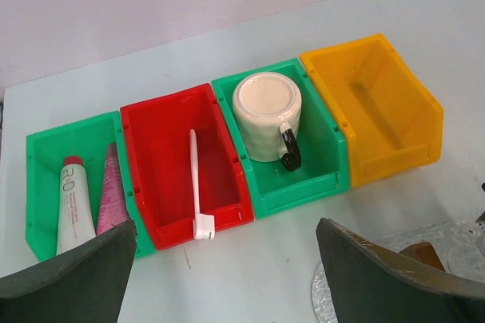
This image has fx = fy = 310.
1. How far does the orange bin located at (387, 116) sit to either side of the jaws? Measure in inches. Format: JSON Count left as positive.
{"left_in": -8.9}
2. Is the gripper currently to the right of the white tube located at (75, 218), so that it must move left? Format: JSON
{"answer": true}
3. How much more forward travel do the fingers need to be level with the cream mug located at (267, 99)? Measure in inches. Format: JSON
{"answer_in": 9.3}
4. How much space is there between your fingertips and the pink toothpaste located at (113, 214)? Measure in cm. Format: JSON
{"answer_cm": 26.6}
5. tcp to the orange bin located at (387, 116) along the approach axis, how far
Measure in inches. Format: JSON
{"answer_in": 10.7}
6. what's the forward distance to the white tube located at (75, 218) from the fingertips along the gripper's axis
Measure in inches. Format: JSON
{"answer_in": 4.7}
